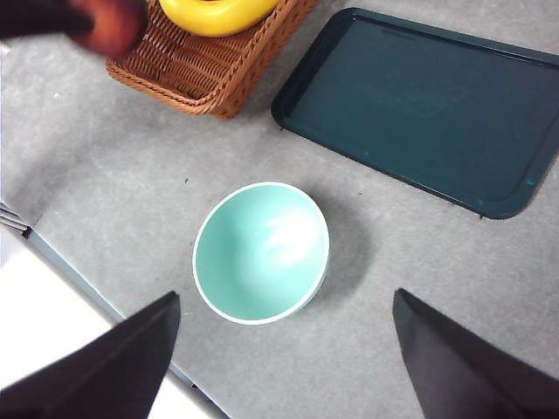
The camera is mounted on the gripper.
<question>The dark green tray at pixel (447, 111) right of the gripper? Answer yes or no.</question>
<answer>yes</answer>
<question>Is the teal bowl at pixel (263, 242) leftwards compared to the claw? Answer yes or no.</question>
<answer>yes</answer>
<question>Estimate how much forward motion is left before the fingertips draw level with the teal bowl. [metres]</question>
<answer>0.238 meters</answer>
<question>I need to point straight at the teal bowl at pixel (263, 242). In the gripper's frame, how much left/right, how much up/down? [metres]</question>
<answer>left 0.023 meters; down 0.096 meters</answer>
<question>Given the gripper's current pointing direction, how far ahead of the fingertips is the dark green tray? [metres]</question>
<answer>0.273 meters</answer>
